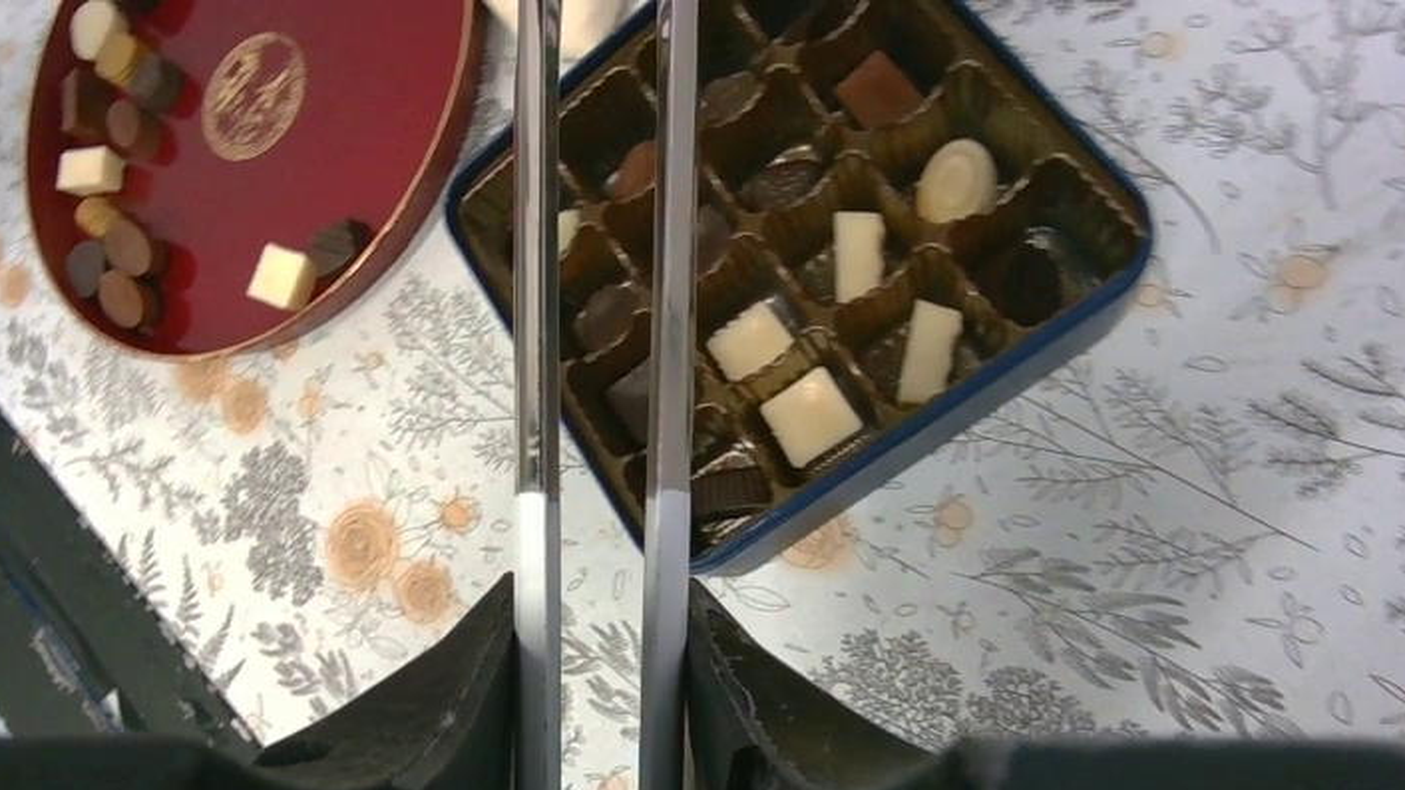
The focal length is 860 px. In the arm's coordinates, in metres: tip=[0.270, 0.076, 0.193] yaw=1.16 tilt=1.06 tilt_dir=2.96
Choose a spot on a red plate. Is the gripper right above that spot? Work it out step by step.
Red plate: pixel (373, 58)
Where the gripper would land: (799, 603)
Offset right in the picture: about -0.198 m
Offset up in the picture: about 0.270 m
Picture right, in the arm's axes = (cos(yaw), sin(yaw)) = (cos(1.16), sin(1.16)) = (0.399, 0.917)
Picture up, in the arm's axes = (-sin(yaw), cos(yaw)) = (-0.917, 0.399)
Move = offset right * picture right + offset up * picture up = -0.198 * (0.399, 0.917) + 0.270 * (-0.917, 0.399) = (-0.327, -0.074) m
Goal = tip + move = (0.270, 0.076) + (-0.327, -0.074) = (-0.057, 0.002) m
Length of the move = sqrt((-0.327)^2 + (-0.074)^2) = 0.335 m
Lined up (within 0.02 m)? 0.335 >= 0.02, so no
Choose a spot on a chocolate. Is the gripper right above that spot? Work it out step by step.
Chocolate: pixel (876, 94)
Where the gripper would land: (799, 603)
Offset right in the picture: about 0.039 m
Offset up in the picture: about 0.183 m
Picture right, in the arm's axes = (cos(yaw), sin(yaw)) = (cos(1.16), sin(1.16)) = (0.399, 0.917)
Picture up, in the arm's axes = (-sin(yaw), cos(yaw)) = (-0.917, 0.399)
Move = offset right * picture right + offset up * picture up = 0.039 * (0.399, 0.917) + 0.183 * (-0.917, 0.399) = (-0.152, 0.109) m
Goal = tip + move = (0.270, 0.076) + (-0.152, 0.109) = (0.118, 0.185) m
Length of the move = sqrt((-0.152)^2 + 0.109^2) = 0.187 m
Lined up (within 0.02 m)? 0.187 >= 0.02, so no
